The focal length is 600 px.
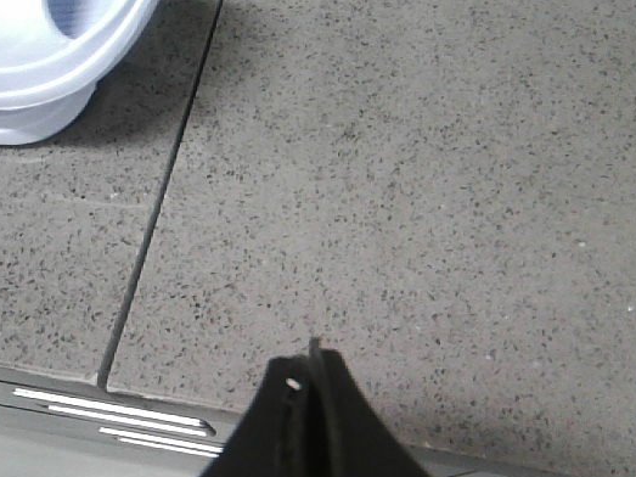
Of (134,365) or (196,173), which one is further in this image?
(196,173)

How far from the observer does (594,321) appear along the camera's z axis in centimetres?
27.1

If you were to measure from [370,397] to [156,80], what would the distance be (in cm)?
19.7

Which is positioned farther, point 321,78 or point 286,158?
point 321,78

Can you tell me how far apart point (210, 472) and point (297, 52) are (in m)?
0.287

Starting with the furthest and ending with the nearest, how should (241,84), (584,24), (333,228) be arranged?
(584,24), (241,84), (333,228)

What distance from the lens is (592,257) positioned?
11.22 inches

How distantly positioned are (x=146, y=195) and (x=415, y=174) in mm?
133

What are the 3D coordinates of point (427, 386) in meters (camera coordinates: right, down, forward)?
(0.046, 0.063, 0.256)

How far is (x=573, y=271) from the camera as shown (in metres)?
0.281

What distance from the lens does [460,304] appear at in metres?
0.272

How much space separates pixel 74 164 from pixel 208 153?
66 millimetres

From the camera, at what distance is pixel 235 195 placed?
0.956ft

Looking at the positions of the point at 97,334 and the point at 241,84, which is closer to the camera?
the point at 97,334

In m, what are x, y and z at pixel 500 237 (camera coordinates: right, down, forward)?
(0.086, 0.000, 0.287)

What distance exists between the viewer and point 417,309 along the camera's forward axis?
0.888ft

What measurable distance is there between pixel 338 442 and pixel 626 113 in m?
0.301

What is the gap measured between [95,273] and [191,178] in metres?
0.064

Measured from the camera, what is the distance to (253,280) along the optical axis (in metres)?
0.273

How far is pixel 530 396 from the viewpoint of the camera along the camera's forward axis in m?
0.256

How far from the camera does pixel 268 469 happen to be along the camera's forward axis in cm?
7.6

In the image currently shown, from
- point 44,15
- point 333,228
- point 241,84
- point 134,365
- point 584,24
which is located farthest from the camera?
point 584,24

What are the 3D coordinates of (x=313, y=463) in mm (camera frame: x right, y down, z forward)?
(-1, 38, 102)
